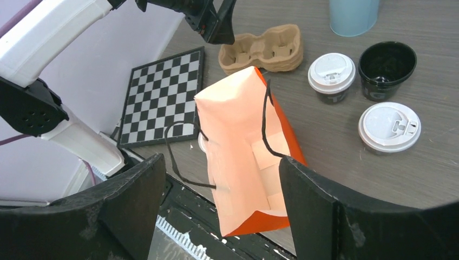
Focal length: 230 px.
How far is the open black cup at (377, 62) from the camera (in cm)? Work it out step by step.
Physical size ≈ 9.2 cm
Edges: (364, 50), (400, 83)
Size in pixels = √((400 − 364)² + (83 − 50)²) = 49 px
Distance = focal length × physical size ÷ size in pixels = 230 × 9.2 ÷ 49 = 43.2 cm
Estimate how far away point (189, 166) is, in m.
0.655
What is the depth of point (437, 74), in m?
0.475
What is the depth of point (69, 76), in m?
0.718
